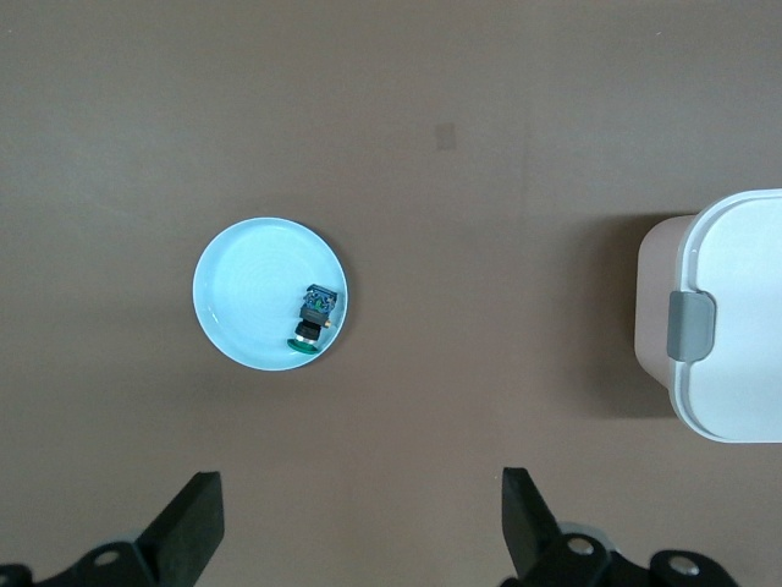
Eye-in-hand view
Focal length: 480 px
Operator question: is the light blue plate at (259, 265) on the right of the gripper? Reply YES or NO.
NO
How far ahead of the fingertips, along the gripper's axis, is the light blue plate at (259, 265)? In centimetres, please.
41.2
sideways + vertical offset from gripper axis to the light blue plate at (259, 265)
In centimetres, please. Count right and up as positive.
(-15.3, 6.6)
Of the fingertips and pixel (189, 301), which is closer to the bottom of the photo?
the fingertips
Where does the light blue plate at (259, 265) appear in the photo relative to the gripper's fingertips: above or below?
above
